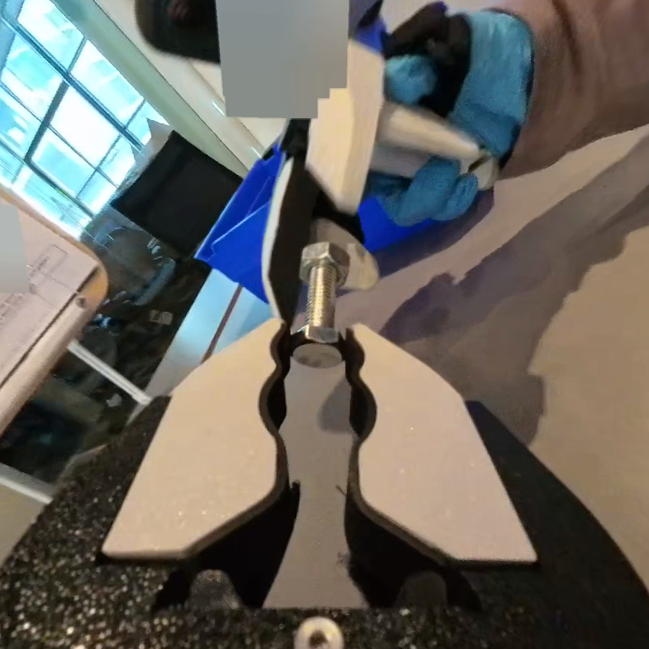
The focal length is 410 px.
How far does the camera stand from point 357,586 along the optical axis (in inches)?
7.73

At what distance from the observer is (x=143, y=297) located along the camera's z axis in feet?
10.680

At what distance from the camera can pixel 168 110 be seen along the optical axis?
163.11 inches

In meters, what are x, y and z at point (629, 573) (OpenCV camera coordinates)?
(0.045, 0.037, 0.060)

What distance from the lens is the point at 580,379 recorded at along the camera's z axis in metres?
0.194

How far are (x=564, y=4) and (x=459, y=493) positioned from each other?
0.222m

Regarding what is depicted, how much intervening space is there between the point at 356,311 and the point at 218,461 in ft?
0.977

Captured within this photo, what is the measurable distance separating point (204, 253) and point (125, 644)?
1.486 feet

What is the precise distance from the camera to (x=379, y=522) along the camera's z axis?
0.066m

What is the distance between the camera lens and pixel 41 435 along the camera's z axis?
3.398 metres

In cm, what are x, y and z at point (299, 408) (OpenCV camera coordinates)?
(-2.1, 7.0, 32.9)

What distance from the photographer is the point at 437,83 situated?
0.188 meters

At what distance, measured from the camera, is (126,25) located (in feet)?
12.136

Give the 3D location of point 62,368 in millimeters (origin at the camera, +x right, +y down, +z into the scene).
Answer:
(-1960, 345, 2996)

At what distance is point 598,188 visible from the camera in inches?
10.59
